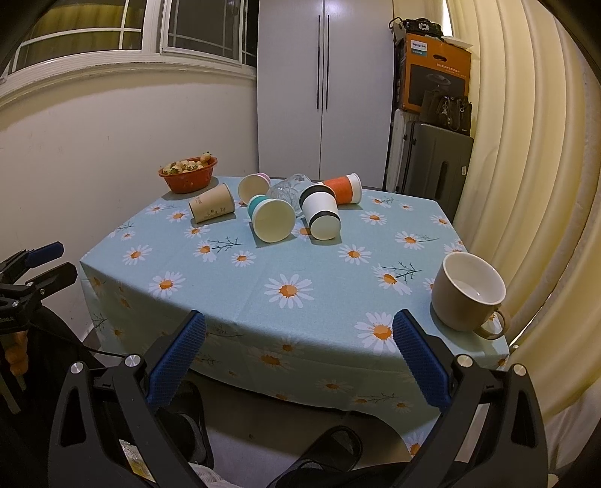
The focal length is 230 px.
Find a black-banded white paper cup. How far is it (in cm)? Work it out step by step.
Location: (318, 199)
Endpoints: (304, 215), (337, 208)
Size in the image = sqrt((337 - 304)^2 + (215 - 208)^2) = 34 px
Real size: about 5.8 cm
Distance from the camera = focal length * real size / size in the image = 230 * 5.8 / 34 = 39.2 cm
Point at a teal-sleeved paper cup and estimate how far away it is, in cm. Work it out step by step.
Location: (272, 217)
Endpoints: (252, 223), (293, 210)
Size in the image = sqrt((293 - 252)^2 + (223 - 210)^2) = 43 px
Real size: about 7.4 cm
Distance from the camera = focal length * real size / size in the image = 230 * 7.4 / 43 = 39.6 cm
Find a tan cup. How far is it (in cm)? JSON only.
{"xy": [462, 280], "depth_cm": 27.1}
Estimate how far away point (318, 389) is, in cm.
31.2
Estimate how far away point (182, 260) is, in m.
0.36
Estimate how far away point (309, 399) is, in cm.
34.9
